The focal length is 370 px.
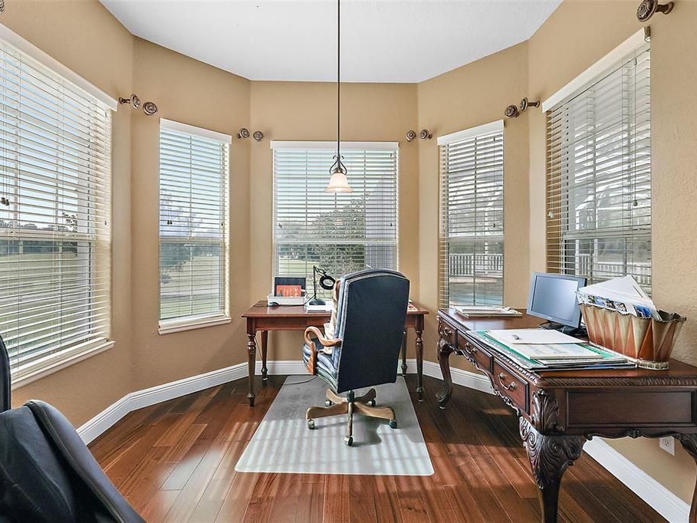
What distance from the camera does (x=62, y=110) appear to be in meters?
2.23

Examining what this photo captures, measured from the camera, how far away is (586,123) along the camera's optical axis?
2271 mm

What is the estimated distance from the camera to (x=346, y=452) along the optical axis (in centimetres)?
222

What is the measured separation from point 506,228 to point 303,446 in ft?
7.41

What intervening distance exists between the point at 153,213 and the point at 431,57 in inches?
105

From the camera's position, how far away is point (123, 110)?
9.05 feet

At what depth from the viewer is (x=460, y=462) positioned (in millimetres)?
2112

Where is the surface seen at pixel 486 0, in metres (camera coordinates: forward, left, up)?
(2.47, -0.92, 1.74)

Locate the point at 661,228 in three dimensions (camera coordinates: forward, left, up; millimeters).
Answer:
(1712, -1446, 151)

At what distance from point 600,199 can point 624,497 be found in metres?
1.56

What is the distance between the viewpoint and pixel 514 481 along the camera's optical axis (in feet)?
6.37

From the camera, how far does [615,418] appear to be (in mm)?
1339

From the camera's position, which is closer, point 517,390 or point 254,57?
point 517,390

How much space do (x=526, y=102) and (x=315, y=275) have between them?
230 centimetres

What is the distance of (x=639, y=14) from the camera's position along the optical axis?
1764mm

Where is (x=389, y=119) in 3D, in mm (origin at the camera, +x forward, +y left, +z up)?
(3637, -400, 1398)

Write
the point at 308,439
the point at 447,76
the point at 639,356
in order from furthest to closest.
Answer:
the point at 447,76 > the point at 308,439 > the point at 639,356

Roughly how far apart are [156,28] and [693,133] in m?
3.36

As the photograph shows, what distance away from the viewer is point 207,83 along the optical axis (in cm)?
330

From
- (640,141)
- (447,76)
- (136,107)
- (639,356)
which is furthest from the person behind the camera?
(447,76)

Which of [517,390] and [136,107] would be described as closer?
[517,390]

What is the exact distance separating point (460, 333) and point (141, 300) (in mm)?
2411

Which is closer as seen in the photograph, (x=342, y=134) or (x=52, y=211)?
(x=52, y=211)
